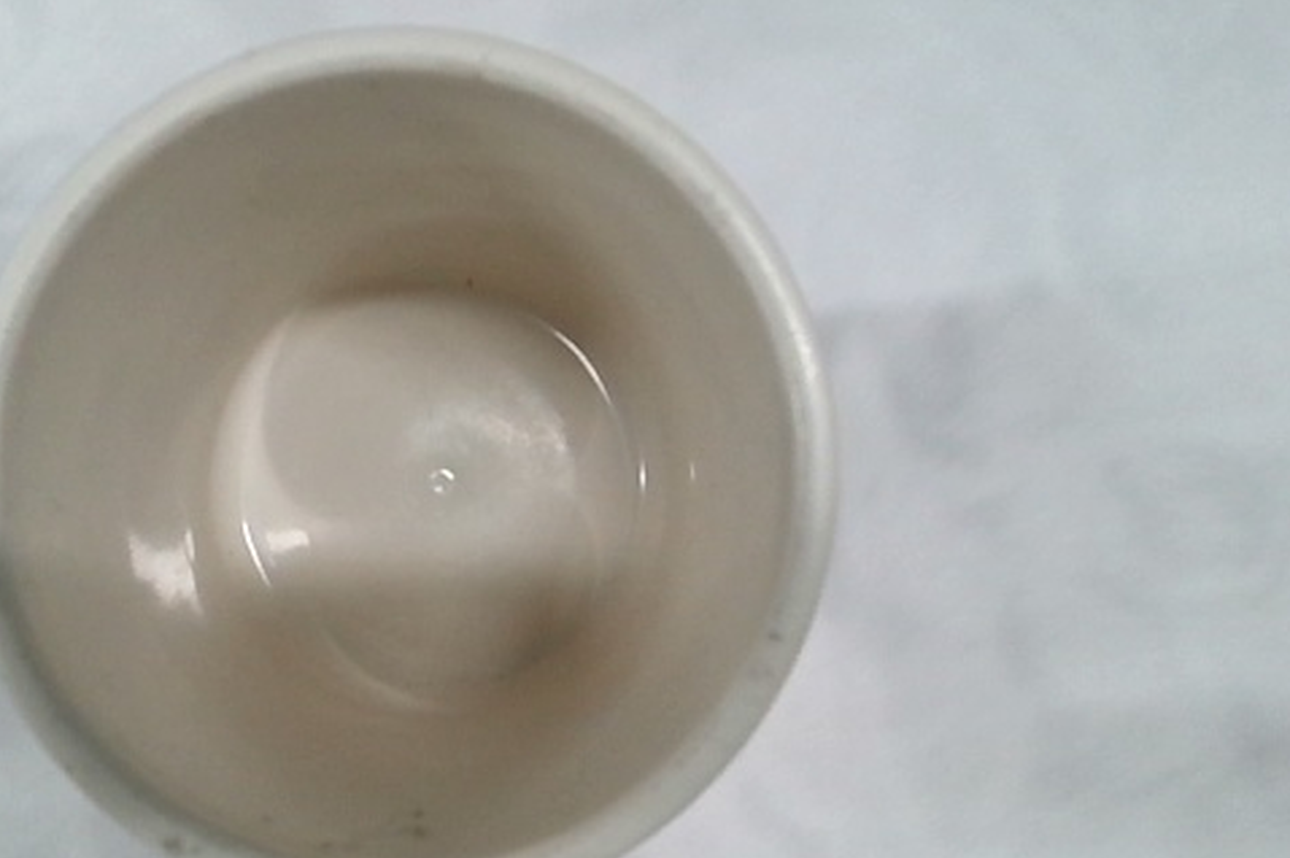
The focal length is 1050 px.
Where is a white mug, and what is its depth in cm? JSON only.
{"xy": [395, 495], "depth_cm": 18.4}
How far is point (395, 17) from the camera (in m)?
0.29
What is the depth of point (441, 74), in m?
0.12
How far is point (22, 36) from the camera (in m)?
0.32
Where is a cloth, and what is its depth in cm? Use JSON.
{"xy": [1013, 58], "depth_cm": 26.3}
